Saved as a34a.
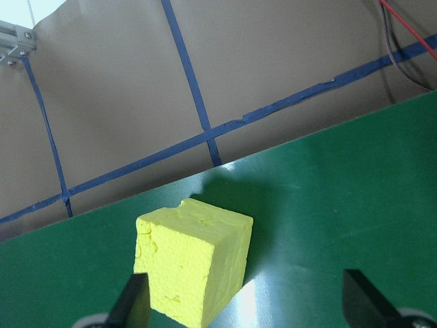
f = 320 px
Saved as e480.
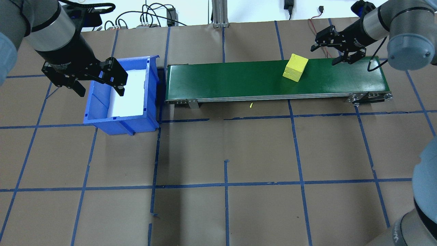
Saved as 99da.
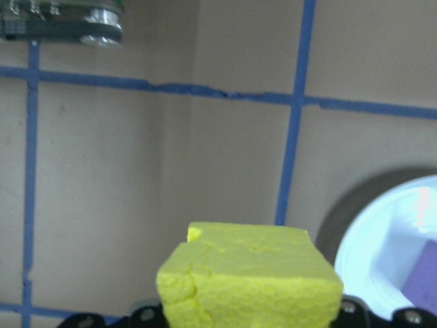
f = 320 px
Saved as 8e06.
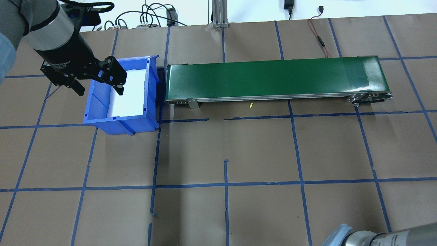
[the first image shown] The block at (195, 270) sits 20 centimeters from the camera.
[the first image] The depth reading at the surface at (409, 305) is 19 centimeters.
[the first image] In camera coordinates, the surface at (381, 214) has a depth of 20 centimeters.
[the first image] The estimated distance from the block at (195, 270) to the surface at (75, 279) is 20 centimeters.
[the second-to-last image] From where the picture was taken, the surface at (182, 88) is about 31 centimeters away.
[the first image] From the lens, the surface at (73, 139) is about 43 centimeters away.
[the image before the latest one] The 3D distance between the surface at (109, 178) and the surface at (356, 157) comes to 25 centimeters.
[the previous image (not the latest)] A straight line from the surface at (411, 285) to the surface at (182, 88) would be 31 centimeters long.
